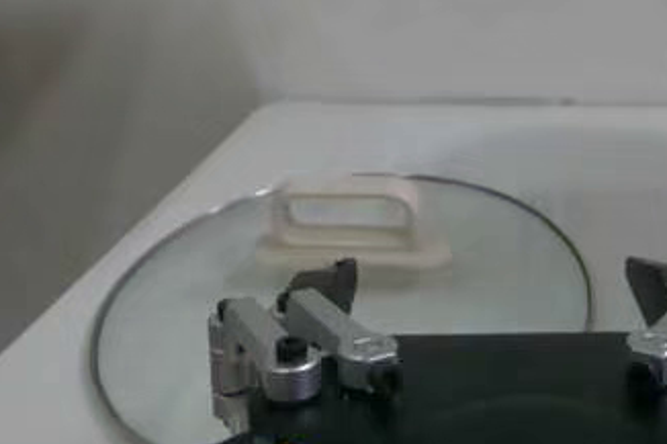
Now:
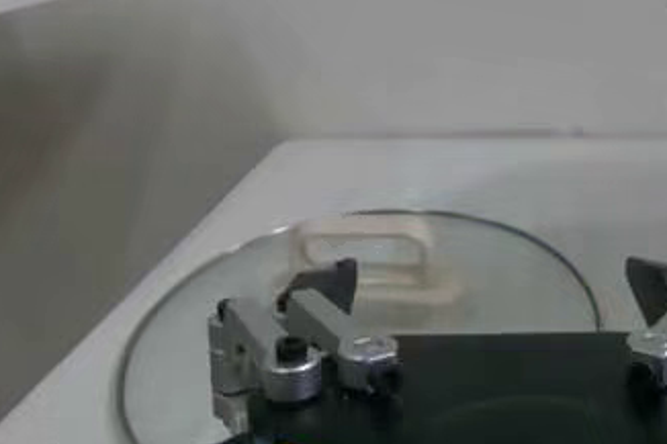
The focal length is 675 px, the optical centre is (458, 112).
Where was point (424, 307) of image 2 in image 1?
[411, 271]
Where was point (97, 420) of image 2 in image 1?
[69, 383]
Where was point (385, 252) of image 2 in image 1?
[370, 214]
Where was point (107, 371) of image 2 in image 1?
[81, 334]
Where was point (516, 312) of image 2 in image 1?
[504, 276]
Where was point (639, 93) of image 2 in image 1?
[628, 60]
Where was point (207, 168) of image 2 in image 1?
[185, 132]
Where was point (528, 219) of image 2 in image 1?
[516, 185]
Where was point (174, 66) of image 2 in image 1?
[151, 26]
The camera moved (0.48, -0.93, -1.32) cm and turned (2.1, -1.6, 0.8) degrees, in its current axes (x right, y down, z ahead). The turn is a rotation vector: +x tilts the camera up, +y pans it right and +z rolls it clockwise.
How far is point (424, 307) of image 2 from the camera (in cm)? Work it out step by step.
Match in image 1: (411, 271)
Lens distortion: small
Without the rotation = (411, 271) rotated by (-2.1, 1.6, -0.8) degrees = (432, 298)
Parallax in y = 298 - 307 = -9 px, too small to triangulate
Depth by eye ~ 41.2 cm
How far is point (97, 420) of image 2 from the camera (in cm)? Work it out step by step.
Match in image 1: (69, 383)
Lens distortion: small
Without the rotation = (69, 383) rotated by (-2.1, 1.6, -0.8) degrees = (92, 413)
Parallax in y = 413 - 420 = -7 px, too small to triangulate
Depth by eye ~ 34.7 cm
